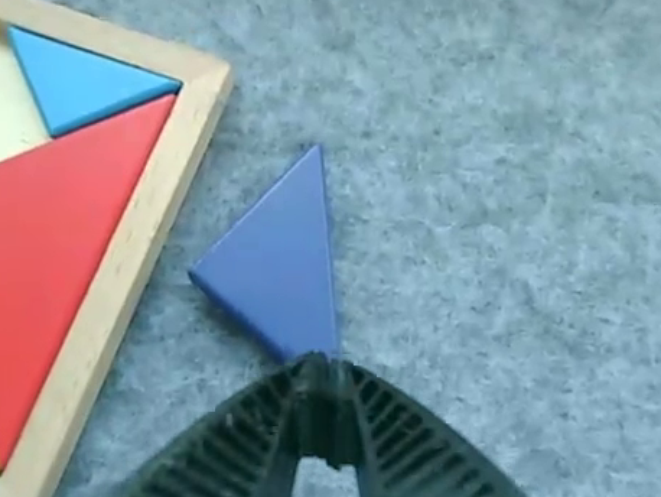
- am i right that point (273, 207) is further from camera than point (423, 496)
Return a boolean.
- true
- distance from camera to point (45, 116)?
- The camera is 16.7 centimeters from point (45, 116).
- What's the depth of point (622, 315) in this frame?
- 16.4 centimeters or so.
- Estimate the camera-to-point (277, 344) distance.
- About 15.2 centimeters from the camera.
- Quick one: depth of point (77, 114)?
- I'd estimate 16.7 centimeters.
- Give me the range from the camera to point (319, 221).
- I'd estimate 16.0 centimeters.
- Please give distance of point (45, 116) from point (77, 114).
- That's roughly 0.8 centimeters.
